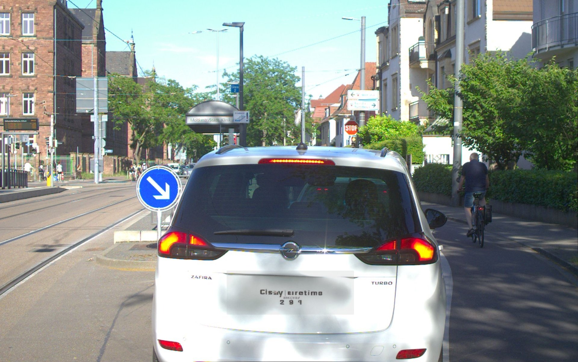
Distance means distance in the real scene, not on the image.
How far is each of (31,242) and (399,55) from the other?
5393cm

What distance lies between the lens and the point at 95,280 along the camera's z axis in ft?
43.4

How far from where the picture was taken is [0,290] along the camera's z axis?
12308 millimetres

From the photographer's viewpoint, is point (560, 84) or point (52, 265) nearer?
point (52, 265)

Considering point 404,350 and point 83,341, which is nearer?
point 404,350

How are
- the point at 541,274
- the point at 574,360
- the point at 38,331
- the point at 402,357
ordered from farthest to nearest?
the point at 541,274, the point at 38,331, the point at 574,360, the point at 402,357

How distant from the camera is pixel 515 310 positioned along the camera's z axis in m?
11.3

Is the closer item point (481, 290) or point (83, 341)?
point (83, 341)

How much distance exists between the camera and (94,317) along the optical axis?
1022cm

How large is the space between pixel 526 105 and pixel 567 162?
7.31 feet

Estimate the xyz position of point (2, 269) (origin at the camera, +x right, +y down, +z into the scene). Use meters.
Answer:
(-4.05, 1.30, 14.65)

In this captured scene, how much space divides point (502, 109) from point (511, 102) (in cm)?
337

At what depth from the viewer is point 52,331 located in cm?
931

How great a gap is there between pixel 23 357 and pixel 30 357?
6cm

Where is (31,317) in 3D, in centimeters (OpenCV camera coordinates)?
(-253, 137, 1022)

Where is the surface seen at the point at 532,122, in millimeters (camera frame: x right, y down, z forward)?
(7109, -1576, 29809)

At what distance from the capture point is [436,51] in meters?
66.1

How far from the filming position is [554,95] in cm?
2901

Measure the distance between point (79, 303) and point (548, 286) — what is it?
20.1 feet

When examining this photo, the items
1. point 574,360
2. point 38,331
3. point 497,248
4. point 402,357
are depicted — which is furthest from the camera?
point 497,248

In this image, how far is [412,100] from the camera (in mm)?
66829

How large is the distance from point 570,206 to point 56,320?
16.9 m

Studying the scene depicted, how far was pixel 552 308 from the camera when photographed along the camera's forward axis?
11567 mm
